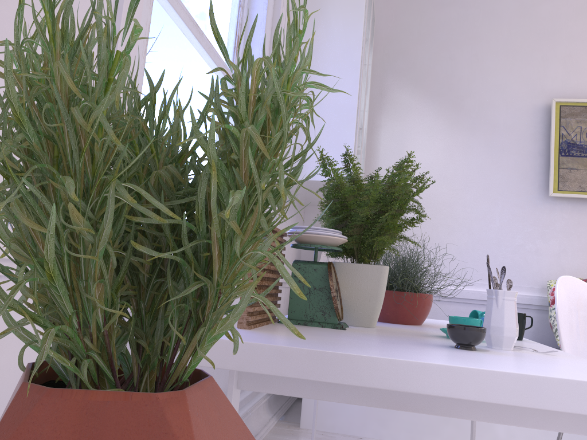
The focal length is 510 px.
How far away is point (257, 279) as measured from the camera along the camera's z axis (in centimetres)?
24

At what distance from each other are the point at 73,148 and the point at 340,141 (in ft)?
7.78

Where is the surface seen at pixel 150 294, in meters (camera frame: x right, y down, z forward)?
(-0.08, 0.04, 0.28)

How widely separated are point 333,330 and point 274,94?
3.38 feet

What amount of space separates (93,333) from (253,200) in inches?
3.9

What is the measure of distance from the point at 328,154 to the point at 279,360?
1787mm

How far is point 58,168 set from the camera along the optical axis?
0.22 meters

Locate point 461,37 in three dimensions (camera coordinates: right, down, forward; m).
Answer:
(1.14, -1.24, 3.45)

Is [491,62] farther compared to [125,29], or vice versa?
[491,62]

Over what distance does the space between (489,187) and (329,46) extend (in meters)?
1.45

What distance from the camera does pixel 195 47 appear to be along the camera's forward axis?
74.0 inches

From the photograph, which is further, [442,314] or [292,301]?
[442,314]

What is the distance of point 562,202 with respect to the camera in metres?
3.19

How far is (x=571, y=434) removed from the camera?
2347 millimetres

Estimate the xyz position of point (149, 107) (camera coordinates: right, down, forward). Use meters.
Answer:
(-0.08, -0.06, 0.28)

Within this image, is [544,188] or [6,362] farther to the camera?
[544,188]

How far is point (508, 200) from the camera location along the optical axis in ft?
10.7

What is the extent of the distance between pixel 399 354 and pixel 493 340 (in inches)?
14.5

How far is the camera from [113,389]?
227 mm

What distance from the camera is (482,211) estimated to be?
3.27 meters

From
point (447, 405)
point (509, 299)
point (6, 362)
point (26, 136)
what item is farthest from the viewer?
point (509, 299)

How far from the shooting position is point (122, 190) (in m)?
0.21

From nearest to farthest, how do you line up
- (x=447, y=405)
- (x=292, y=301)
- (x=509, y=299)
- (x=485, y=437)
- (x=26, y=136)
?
(x=26, y=136) → (x=447, y=405) → (x=509, y=299) → (x=292, y=301) → (x=485, y=437)
